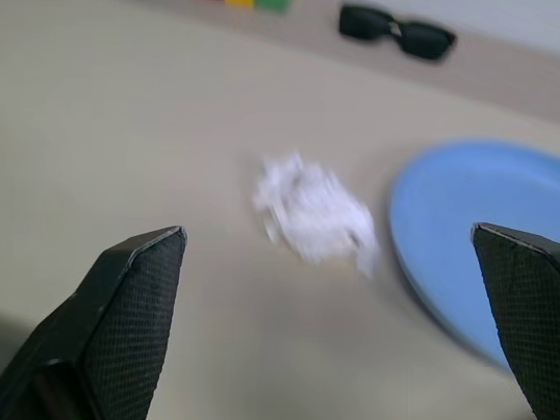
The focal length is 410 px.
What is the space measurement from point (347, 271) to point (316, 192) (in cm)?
5.4

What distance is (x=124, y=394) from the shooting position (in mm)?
67

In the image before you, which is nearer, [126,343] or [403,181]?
[126,343]

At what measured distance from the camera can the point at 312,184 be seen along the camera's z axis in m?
0.271

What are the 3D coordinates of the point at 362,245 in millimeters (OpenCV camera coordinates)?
(53, 23, 259)

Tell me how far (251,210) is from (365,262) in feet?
0.278

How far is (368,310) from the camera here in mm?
234

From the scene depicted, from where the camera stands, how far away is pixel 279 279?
0.244 m

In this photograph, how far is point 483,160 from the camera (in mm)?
330

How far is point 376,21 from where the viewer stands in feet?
1.657

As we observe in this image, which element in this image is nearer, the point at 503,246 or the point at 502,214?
the point at 503,246

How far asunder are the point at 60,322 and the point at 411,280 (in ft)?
0.686

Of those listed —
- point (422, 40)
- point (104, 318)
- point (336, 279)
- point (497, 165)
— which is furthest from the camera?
point (422, 40)

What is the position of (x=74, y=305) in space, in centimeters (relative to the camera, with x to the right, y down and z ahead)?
(-3.2, 1.5, 6.4)

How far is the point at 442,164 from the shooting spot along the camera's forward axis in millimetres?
311

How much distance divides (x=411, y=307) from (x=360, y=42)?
0.389 metres

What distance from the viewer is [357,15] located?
0.504 m

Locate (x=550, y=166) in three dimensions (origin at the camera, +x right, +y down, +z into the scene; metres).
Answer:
(0.226, -0.036, 0.335)

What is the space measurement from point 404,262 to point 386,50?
36.3cm

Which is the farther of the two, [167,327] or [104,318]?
[167,327]

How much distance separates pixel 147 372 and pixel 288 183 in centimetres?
21.7

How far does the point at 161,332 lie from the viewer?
8.5 cm

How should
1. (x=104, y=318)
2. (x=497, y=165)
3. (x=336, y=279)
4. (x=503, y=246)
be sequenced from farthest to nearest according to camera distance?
(x=497, y=165)
(x=336, y=279)
(x=503, y=246)
(x=104, y=318)
